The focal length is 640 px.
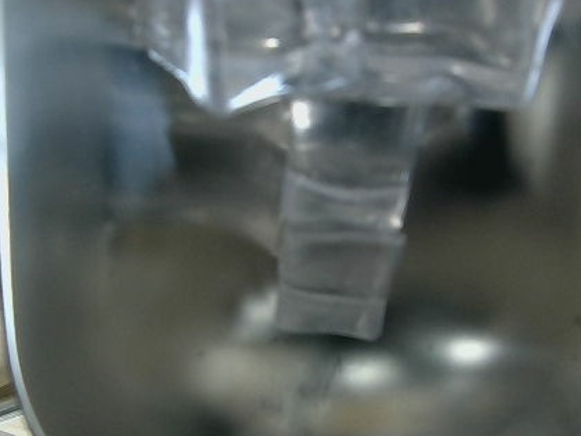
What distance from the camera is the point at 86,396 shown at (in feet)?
0.637

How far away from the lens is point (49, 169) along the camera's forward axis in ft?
0.647

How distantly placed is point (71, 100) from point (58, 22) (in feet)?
0.076

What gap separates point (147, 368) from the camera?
0.213 meters

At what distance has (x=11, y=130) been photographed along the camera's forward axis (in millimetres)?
186

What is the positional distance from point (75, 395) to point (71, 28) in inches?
4.49

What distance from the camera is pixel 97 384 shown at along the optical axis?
199mm

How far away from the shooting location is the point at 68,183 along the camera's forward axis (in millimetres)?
204

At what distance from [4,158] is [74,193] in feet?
0.087

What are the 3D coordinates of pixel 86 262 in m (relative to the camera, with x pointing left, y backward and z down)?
(0.067, -0.209, 0.015)

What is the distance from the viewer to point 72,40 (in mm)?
204

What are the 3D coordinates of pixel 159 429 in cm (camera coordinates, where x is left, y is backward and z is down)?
(4.3, -20.5, 6.9)

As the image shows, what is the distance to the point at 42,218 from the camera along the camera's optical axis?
19.5cm

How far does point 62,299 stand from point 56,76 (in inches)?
2.73

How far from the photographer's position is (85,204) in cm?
21.0

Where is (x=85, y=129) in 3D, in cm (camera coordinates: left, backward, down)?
(6.7, -20.8, -2.9)

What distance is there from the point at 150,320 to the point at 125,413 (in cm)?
3.3
